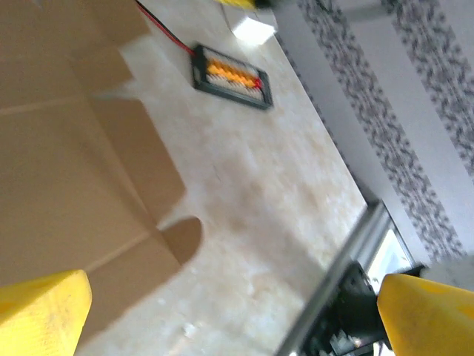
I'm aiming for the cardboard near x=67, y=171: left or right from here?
left
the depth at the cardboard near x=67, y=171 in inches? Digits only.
10.4
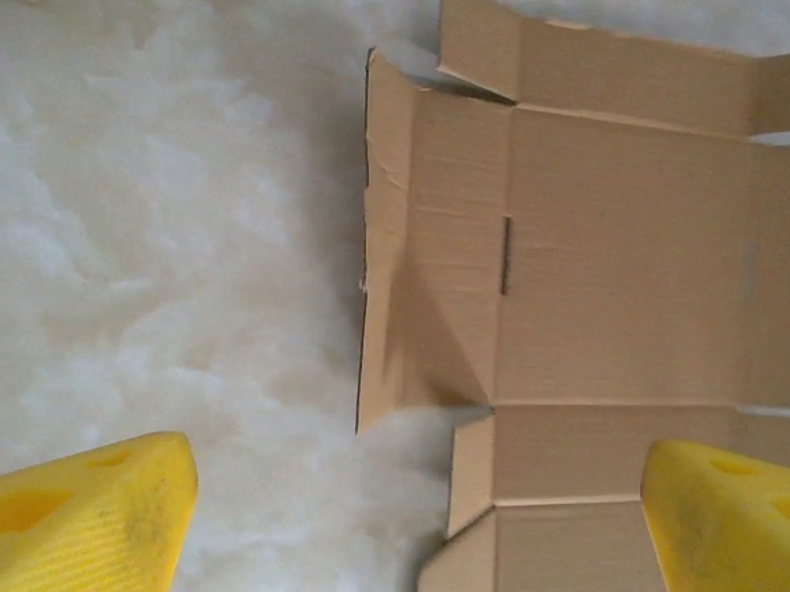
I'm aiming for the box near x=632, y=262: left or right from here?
right
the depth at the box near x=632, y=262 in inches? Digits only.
11.6
